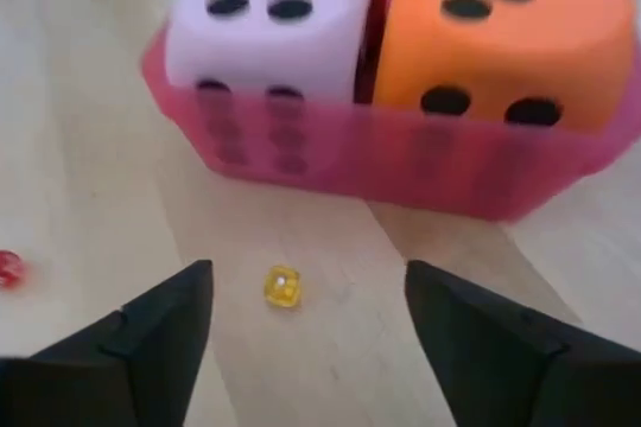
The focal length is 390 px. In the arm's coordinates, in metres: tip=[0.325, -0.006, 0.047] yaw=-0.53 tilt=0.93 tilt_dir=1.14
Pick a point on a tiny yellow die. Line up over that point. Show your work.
Tiny yellow die: at (280, 286)
Going straight down, the gripper lands at: (323, 337)
Offset right in the image ≈ -0.017 m
Offset up in the image ≈ 0.020 m
Image right, in the arm's axes = (cos(yaw), sin(yaw)) = (cos(-0.53), sin(-0.53)) = (0.863, -0.506)
Image up, in the arm's axes = (-sin(yaw), cos(yaw)) = (0.506, 0.863)
Move = offset right × image right + offset up × image up = -0.017 × (0.863, -0.506) + 0.020 × (0.506, 0.863) = (-0.005, 0.026) m
New position = tip + move = (0.325, -0.006) + (-0.005, 0.026) = (0.320, 0.020) m
Distance to move = √((-0.005)² + 0.026²) = 0.026 m
Lined up to begin with (within 0.02 m)? 0.026 ≥ 0.02, so no
